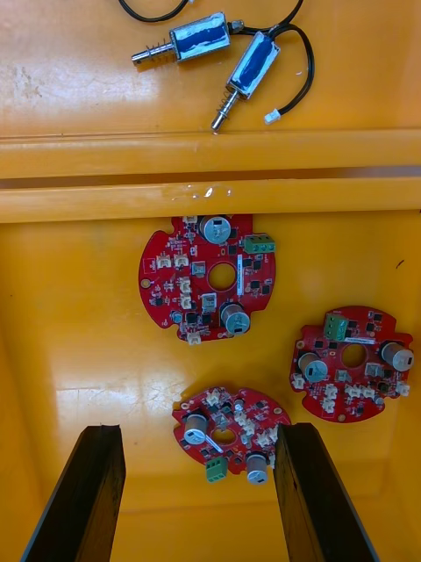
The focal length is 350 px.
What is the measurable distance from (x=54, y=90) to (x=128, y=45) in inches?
1.93

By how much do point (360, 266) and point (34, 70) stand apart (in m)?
0.236

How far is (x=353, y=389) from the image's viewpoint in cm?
25.1

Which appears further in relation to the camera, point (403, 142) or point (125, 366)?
point (125, 366)

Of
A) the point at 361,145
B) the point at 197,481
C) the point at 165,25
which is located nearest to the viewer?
the point at 361,145

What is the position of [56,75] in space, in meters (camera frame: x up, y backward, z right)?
(0.112, -0.193, -0.082)

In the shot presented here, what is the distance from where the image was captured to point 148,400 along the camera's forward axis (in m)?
0.265

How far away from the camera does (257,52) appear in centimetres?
18.2

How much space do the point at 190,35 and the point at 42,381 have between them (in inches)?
9.74

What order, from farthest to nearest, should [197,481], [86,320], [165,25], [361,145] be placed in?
[197,481]
[86,320]
[165,25]
[361,145]

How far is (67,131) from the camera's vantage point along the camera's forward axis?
0.664 ft

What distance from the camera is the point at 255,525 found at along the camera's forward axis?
29.2 centimetres

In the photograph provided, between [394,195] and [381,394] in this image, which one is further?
[381,394]

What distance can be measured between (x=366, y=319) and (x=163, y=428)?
0.177 meters

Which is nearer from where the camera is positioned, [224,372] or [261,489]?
[224,372]

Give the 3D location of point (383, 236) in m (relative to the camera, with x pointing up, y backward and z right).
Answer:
(0.024, -0.233, 0.123)

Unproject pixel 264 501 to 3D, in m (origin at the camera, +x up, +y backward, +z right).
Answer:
(-0.205, -0.305, 0.056)

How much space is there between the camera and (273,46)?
0.181 meters

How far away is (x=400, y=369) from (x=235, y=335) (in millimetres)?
120

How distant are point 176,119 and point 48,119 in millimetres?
75

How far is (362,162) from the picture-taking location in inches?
6.01

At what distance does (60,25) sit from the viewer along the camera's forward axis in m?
0.185

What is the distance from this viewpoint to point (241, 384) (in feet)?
0.865
